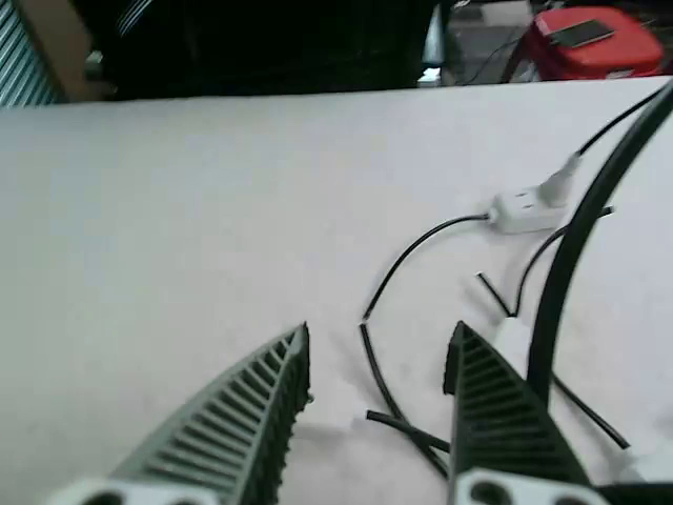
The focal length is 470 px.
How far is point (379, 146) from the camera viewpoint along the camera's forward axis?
17.41 inches

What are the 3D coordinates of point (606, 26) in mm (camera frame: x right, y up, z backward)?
(670, 570, -1184)

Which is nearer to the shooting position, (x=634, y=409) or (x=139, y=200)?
(x=634, y=409)

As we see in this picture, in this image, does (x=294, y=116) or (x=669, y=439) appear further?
(x=294, y=116)

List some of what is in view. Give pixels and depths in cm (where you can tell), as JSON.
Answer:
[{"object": "white bench", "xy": [159, 211], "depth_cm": 40.3}, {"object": "thick black cord", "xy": [573, 254]}]

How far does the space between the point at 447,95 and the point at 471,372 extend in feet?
1.413

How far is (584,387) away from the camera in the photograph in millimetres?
308

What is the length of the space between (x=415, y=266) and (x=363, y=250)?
4.2 centimetres

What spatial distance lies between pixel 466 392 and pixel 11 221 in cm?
43.2

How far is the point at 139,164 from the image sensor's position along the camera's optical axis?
17.45 inches

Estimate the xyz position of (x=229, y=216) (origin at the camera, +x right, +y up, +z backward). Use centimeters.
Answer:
(-8.9, 3.3, -39.4)

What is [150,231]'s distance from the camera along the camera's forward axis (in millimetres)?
389

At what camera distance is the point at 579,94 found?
47.9cm

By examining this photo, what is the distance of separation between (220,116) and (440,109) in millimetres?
222

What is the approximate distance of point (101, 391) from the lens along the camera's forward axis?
309mm

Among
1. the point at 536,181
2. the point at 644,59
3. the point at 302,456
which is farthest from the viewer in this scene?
the point at 644,59

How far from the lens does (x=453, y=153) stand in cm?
43.2

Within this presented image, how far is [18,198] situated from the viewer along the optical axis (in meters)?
0.421
